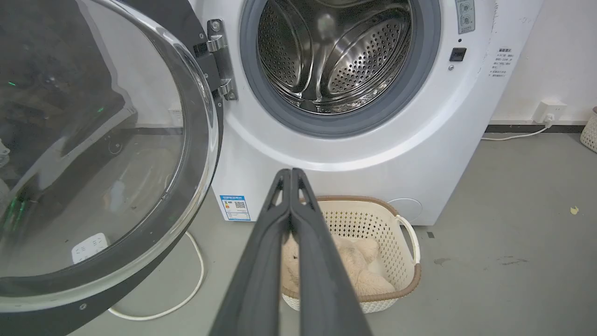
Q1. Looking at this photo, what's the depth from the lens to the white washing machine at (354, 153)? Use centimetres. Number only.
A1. 51.6

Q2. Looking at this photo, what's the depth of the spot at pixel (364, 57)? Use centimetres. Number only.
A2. 71.8

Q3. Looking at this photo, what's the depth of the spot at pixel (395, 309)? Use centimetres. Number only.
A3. 50.8

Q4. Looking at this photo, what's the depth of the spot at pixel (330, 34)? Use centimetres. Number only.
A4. 70.6

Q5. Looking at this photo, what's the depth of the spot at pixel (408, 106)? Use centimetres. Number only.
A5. 44.4

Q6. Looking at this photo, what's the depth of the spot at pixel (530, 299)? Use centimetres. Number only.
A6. 49.6

